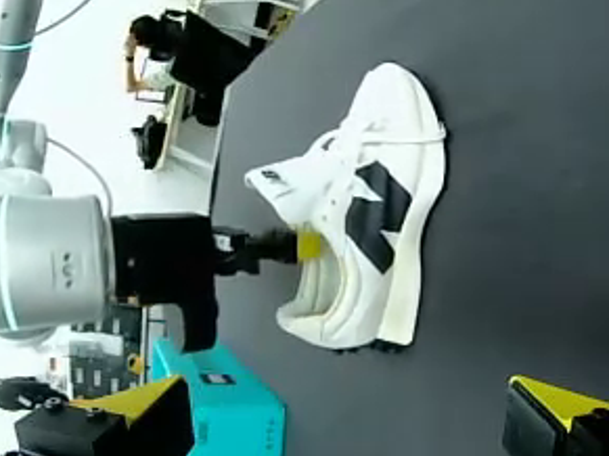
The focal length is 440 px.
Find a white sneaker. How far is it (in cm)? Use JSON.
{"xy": [365, 187], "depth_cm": 39.1}
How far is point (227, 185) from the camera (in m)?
1.055
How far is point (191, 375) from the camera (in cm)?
68.7
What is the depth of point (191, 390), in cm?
61.6
